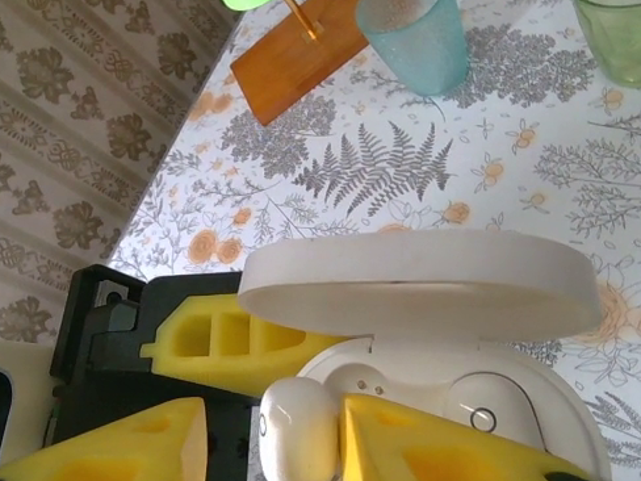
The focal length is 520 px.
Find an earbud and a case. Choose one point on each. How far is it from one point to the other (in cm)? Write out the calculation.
Earbud: at (297, 436), depth ≈ 9.0 cm
Case: at (527, 405), depth ≈ 8.7 cm
Gap in the image plane ≈ 4.0 cm
Depth gap = 9.0 - 8.7 = 0.3 cm
Total distance = √(gap in the image plane² + depth gap²) = √(4.0² + 0.3²) = 4.0 cm
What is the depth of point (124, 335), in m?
0.133
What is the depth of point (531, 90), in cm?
41.3
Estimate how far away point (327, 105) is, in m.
0.541
